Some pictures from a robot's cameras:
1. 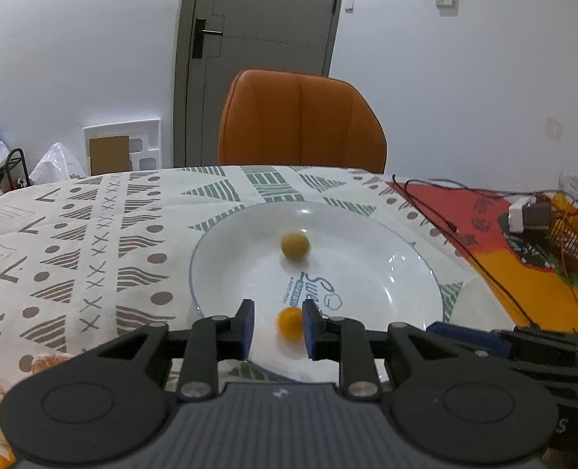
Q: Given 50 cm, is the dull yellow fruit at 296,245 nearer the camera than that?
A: yep
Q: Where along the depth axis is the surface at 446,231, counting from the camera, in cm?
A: It's 39.4 cm away.
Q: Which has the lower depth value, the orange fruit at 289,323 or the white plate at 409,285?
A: The orange fruit is in front.
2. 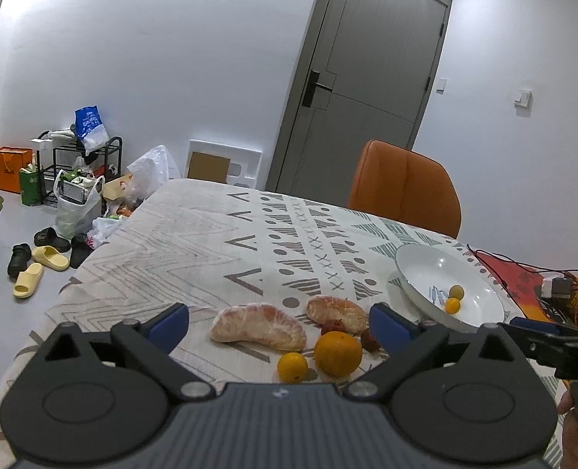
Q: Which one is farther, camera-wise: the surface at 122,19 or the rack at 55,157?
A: the rack at 55,157
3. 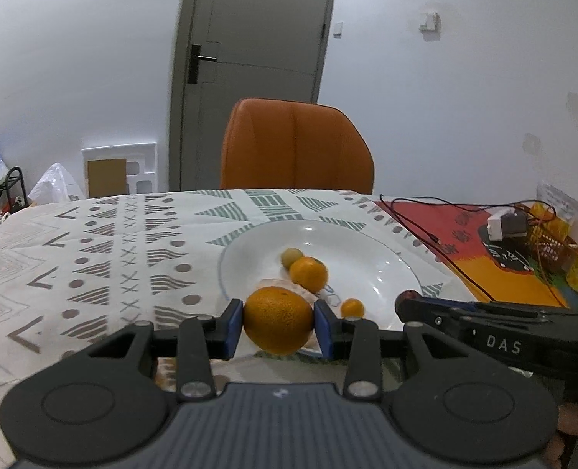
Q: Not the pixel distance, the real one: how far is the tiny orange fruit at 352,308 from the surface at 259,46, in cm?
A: Around 162.2 cm, point to point.
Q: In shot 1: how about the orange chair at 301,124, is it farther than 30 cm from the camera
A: yep
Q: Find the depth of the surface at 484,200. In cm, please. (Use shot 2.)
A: 110.9 cm.
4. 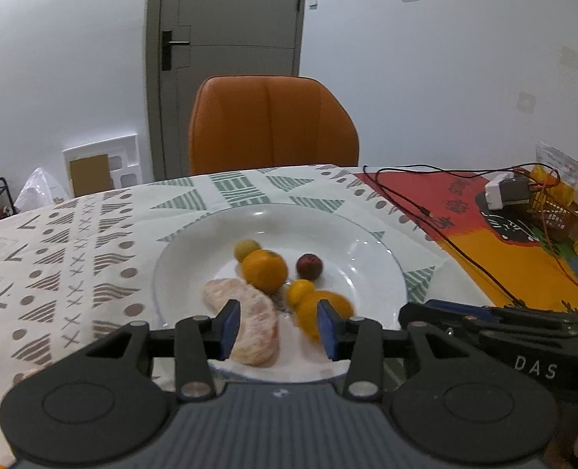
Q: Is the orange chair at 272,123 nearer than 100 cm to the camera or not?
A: yep
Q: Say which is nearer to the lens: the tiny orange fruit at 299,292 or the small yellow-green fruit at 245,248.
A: That's the tiny orange fruit.
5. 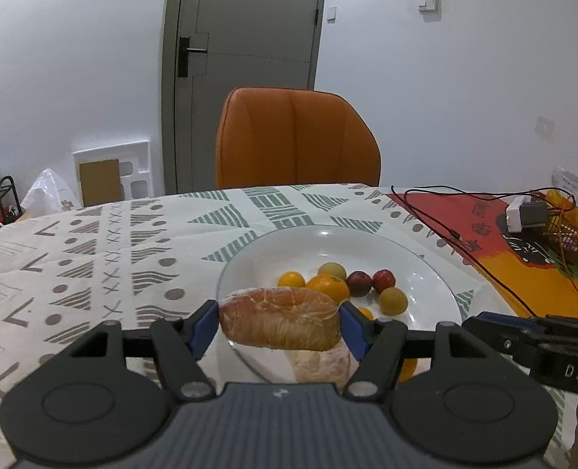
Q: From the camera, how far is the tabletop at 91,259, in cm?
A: 26.5 cm, roughly.
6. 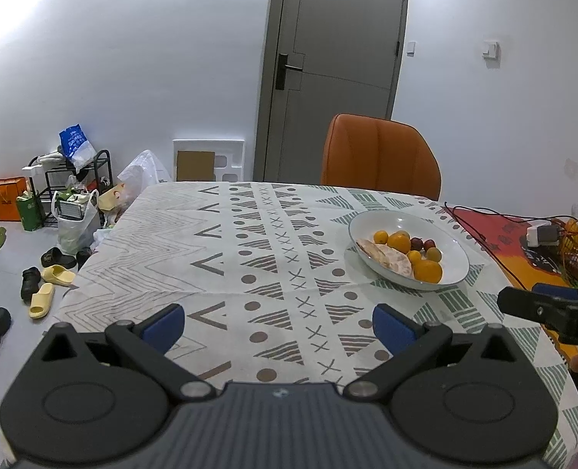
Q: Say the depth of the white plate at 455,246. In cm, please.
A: I'd say 43.3 cm.
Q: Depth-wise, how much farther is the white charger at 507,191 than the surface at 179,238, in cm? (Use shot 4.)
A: Approximately 20.3 cm.
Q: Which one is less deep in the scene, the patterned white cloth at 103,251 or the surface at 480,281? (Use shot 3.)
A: the patterned white cloth at 103,251
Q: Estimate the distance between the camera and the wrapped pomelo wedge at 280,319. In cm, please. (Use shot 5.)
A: Around 12.5 cm.
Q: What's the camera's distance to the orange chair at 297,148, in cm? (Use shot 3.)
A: Somewhere near 79.1 cm.
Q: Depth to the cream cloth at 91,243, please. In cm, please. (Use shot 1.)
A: It's about 24.6 cm away.
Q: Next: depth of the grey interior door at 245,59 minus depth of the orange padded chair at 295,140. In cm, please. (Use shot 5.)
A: About 62.6 cm further away.
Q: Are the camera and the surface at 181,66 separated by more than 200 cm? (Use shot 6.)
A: nope
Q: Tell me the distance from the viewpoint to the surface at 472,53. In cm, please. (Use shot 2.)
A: Its depth is about 113.5 cm.
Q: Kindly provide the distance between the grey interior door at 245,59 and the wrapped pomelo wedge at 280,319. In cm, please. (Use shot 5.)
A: 160.2 cm
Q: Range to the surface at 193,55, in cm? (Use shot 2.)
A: The depth is 138.0 cm.
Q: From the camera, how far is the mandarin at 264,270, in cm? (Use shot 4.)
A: About 23.1 cm from the camera.
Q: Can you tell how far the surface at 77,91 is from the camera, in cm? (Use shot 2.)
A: Estimated at 133.2 cm.
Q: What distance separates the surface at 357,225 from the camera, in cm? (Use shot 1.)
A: The depth is 29.1 cm.
